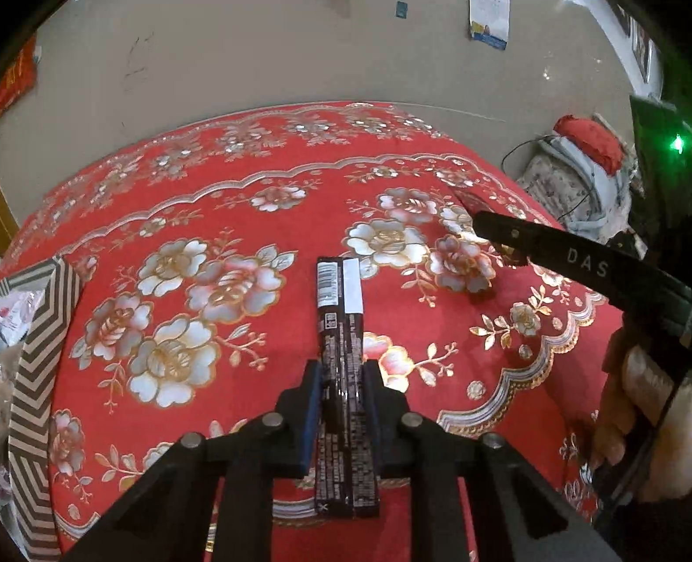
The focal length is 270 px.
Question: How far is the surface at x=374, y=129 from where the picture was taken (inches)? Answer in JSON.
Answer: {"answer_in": 14.7}

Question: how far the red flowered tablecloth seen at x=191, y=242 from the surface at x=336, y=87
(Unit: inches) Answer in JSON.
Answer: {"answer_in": 20.2}

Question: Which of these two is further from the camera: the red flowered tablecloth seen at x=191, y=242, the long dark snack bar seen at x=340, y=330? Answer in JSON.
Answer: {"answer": "red flowered tablecloth"}

